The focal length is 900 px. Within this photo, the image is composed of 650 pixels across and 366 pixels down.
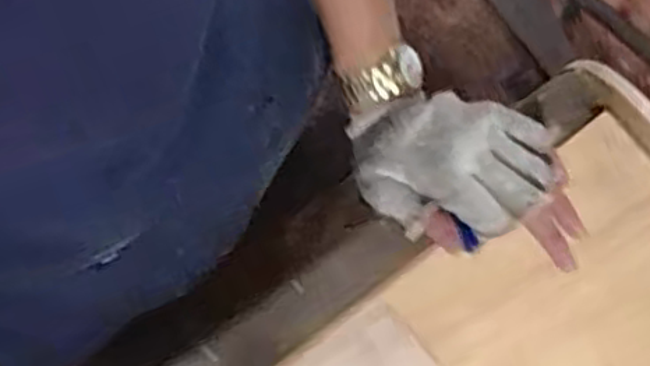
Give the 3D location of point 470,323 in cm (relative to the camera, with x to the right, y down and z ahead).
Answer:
(9.2, 8.8, 56.2)

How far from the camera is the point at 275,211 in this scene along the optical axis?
655 millimetres

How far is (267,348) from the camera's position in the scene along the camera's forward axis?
560 millimetres

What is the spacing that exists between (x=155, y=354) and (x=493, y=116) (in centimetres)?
28.3

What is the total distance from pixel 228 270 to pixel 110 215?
0.692 ft

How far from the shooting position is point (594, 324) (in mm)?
564

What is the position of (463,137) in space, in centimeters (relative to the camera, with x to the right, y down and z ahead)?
(8.8, -2.9, 56.3)

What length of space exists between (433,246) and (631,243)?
131 millimetres

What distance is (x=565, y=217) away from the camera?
0.549 meters

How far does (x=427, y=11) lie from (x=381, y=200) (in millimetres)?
223

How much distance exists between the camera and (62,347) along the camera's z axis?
60.1 cm

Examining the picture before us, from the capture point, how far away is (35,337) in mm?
559

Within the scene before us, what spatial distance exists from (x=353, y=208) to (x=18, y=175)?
0.325m

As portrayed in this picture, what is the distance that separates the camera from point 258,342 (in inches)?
22.07

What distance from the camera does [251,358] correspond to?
1.828 ft

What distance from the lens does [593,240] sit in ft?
1.865

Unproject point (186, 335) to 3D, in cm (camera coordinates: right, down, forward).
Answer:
(-9.5, 10.6, 63.6)

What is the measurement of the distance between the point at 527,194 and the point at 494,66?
0.605ft

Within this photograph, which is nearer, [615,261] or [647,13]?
[615,261]
